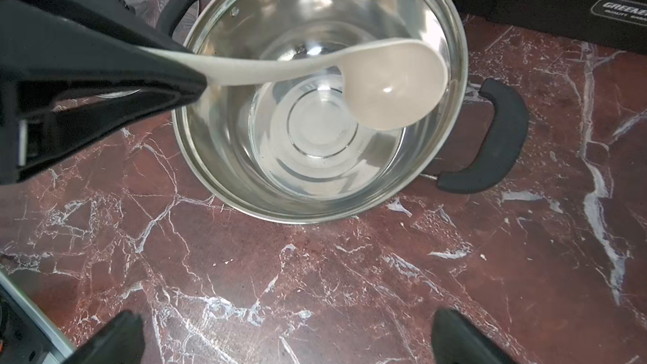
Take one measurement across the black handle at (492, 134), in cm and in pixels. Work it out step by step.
True size ≈ 7.6 cm
Opposite edges: (465, 193), (514, 90)
Size in pixels = √((514 - 465)² + (193 - 90)²) = 114 px
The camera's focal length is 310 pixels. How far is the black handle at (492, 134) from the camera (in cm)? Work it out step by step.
Distance from the camera = focal length × true size / size in pixels = 310 × 7.6 / 114 = 20.7 cm
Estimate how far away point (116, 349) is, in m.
0.083
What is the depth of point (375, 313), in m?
0.303
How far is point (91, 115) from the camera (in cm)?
12.6
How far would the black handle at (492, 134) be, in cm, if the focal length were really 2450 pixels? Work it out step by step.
Distance from the camera = focal length × true size / size in pixels = 2450 × 7.6 / 114 = 163.3 cm
